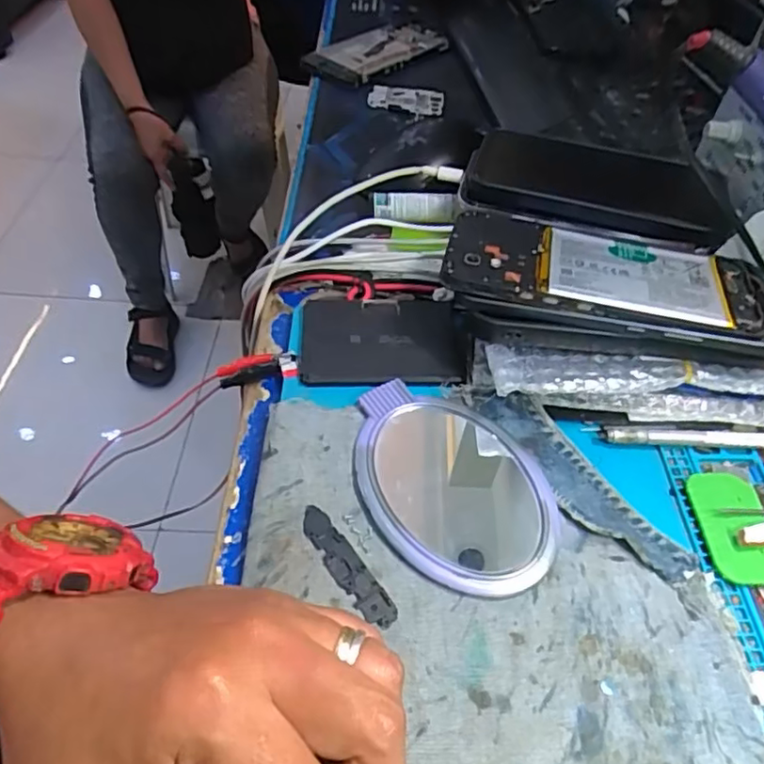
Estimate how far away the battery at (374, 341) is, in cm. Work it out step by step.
Endpoints: (299, 345), (468, 345)
True size ≈ 9.6 cm
Apparent size = 468 - 299 = 169 px
Focal length ≈ 610 px
Depth = focal length * true size / apparent size = 610 * 9.6 / 169 = 34.7 cm
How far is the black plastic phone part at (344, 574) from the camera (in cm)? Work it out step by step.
Endpoints: (304, 510), (390, 626)
True size ≈ 6.1 cm
Apparent size = sqrt((390 - 304)^2 + (626 - 510)^2) = 144 px
Depth = focal length * true size / apparent size = 610 * 6.1 / 144 = 25.8 cm
